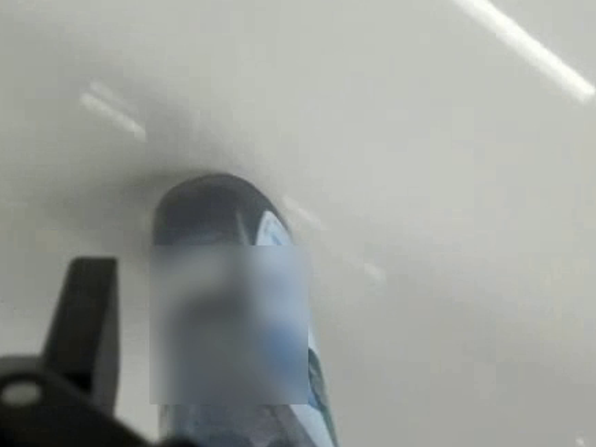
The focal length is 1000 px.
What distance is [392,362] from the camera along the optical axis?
17.62 inches

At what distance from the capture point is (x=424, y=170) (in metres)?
0.386

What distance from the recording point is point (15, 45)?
33.0 centimetres

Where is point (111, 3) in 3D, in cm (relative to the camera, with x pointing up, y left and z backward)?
(7.3, 6.2, -32.7)

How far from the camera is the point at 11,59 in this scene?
13.11 inches

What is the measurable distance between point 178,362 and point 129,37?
112 millimetres

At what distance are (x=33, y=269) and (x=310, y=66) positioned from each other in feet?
0.447

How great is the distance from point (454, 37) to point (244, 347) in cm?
13.3

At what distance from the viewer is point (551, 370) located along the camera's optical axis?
0.463 metres

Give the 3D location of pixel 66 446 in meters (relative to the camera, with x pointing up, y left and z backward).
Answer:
(-0.023, 0.024, -0.104)

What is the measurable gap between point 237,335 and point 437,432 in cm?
20.2

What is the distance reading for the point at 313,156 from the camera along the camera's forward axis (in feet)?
1.229

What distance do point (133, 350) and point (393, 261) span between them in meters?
0.115

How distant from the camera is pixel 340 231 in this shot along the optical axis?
1.307 feet

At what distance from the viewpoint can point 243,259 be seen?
334mm

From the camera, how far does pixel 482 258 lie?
41.7 centimetres

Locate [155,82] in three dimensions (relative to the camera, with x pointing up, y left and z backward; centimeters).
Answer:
(4.9, 5.0, -34.7)

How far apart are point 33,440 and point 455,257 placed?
1.056 feet
